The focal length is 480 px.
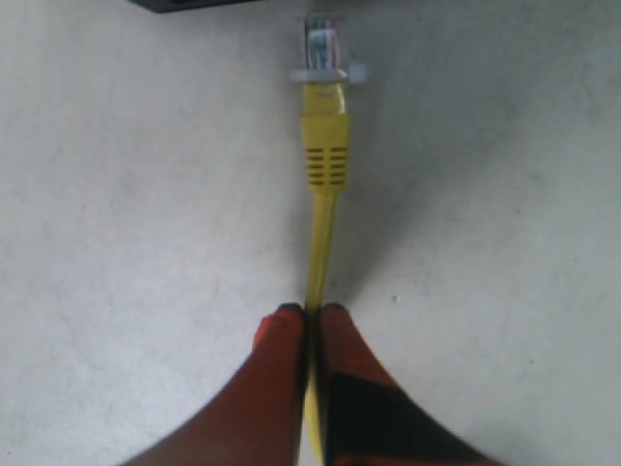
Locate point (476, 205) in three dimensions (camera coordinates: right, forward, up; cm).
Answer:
(4.5, 13.0, 0.2)

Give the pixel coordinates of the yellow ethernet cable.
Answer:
(325, 154)

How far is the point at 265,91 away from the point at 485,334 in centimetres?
9.3

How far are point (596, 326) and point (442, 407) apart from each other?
0.05 meters

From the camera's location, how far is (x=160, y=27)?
4.62 inches

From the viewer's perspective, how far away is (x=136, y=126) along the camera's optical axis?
123mm

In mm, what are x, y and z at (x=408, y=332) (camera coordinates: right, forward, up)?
(29, 139, -35)

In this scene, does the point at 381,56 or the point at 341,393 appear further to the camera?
the point at 381,56

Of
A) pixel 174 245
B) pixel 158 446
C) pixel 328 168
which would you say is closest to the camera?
pixel 158 446

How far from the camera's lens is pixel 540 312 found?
138mm

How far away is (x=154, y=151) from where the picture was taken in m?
0.12

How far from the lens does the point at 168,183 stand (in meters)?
0.13

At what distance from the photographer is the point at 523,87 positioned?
0.12 meters

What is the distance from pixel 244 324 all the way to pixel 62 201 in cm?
5.9

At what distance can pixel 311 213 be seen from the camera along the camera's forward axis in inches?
5.09

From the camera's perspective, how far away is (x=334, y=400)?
0.248 ft

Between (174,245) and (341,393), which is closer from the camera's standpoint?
(341,393)

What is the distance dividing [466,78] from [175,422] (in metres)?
0.13
